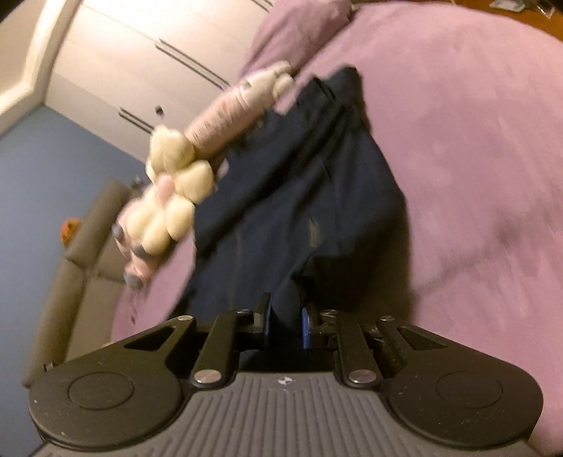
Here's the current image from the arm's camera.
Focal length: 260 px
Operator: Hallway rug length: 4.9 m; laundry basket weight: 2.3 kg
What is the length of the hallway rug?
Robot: The hallway rug is 4.9 m long.
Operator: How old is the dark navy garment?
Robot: The photo doesn't show how old the garment is, so I can't tell.
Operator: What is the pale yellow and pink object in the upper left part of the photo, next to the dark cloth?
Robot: It looks like a plush stuffed toy.
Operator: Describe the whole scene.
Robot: A dark navy piece of clothing is spread out on a pink-covered bed, with a soft pastel toy lying beside it. The black jaws of a gripper reach in from the bottom of the picture, close to the near end of the cloth. The view is tilted, with a pale wall and a blue-grey area on the left.
Operator: Say which is nearer to the lens: the bed cover @ 475,158 or the spot at 428,73.
Robot: the bed cover @ 475,158
Operator: In the actual world, the spot at 130,160 is how far from the bed cover @ 475,158?
Robot: 119.6 in
